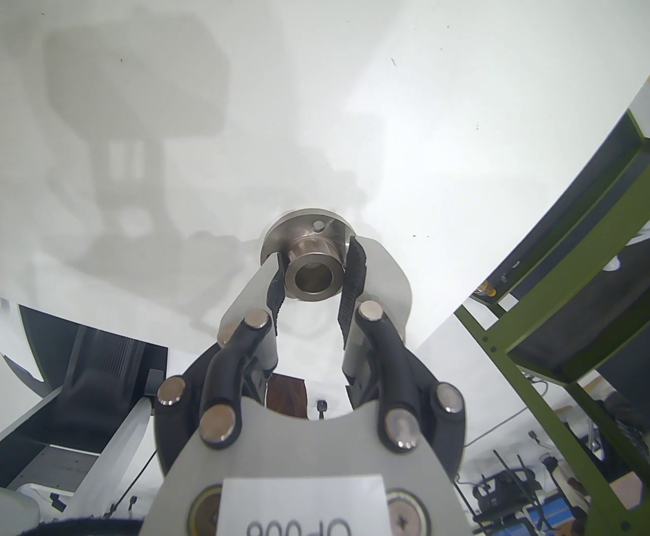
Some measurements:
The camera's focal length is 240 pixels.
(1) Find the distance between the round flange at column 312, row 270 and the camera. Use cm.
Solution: About 12 cm.
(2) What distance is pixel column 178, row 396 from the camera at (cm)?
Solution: About 7 cm.
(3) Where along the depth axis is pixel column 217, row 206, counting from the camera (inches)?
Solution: About 5 in.
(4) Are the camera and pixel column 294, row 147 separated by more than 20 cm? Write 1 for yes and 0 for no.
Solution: 0
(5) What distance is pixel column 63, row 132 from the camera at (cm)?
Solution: About 10 cm.
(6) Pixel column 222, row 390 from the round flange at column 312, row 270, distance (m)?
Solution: About 0.07 m.
